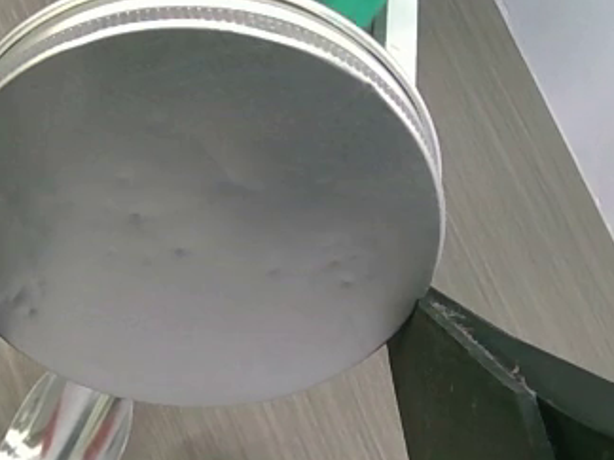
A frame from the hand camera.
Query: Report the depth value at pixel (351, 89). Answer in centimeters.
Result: 10.3 cm
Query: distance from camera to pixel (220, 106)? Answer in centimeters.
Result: 10.2 cm
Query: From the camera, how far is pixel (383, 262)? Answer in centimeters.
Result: 12.2 cm
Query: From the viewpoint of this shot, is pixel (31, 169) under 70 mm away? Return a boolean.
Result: false
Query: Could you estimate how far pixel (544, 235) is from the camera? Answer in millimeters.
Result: 637 mm
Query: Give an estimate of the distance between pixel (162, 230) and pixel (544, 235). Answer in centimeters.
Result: 56.5 cm
